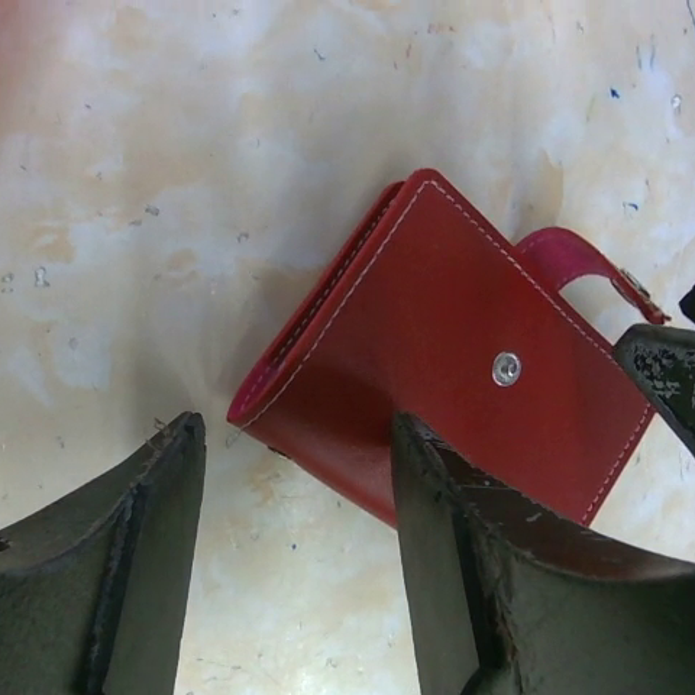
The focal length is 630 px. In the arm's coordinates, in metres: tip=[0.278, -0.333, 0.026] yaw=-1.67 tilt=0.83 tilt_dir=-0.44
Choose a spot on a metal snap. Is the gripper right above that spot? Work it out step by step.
Metal snap: at (504, 369)
Going straight down, the gripper lands at: (295, 428)
Gap right in the image: about 0.055 m
Gap up in the image: about 0.013 m
Image right, in the arm's axes = (cos(yaw), sin(yaw)) = (cos(-1.67), sin(-1.67)) = (-0.099, -0.995)
Image up, in the arm's axes = (-sin(yaw), cos(yaw)) = (0.995, -0.099)
Move = gap right * image right + gap up * image up = 0.055 * (-0.099, -0.995) + 0.013 * (0.995, -0.099) = (0.007, -0.056) m
Goal = tip + move = (0.278, -0.333) + (0.007, -0.056) = (0.285, -0.389) m
Length of the move = sqrt(0.007^2 + (-0.056)^2) = 0.056 m
Lined up (within 0.02 m)? 0.056 >= 0.02, so no
